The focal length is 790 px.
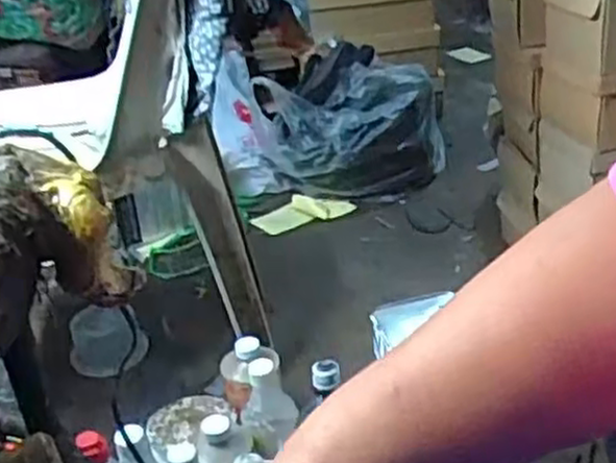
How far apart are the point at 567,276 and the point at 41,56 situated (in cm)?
162.1

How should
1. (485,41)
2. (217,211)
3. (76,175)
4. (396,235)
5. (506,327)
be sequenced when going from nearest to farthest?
(506,327) < (76,175) < (217,211) < (396,235) < (485,41)

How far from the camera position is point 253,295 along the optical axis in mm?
1121

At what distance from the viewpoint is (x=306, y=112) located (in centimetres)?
160.8

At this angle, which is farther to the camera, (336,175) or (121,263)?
(336,175)

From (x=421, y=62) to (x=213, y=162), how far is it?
0.96m

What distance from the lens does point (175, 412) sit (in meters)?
1.00

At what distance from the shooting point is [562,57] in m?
1.06

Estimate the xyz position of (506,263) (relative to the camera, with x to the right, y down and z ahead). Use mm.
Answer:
(84, 13, 332)

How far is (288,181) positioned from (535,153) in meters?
0.57

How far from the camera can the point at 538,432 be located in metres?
0.32

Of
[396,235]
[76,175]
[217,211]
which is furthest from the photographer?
[396,235]

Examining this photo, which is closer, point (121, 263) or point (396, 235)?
point (121, 263)

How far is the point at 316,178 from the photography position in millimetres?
1602

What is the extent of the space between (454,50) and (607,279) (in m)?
2.21

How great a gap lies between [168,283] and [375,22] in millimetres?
858

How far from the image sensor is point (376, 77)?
65.07 inches

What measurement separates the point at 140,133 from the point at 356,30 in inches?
42.25

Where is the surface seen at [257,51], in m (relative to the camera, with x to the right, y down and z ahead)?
(-0.108, -0.390, 1.733)

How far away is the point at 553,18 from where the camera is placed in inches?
40.74

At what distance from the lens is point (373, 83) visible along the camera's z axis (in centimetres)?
164.4

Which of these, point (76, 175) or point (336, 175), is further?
point (336, 175)

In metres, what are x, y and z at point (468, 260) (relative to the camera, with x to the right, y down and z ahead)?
(0.288, 0.051, 1.408)
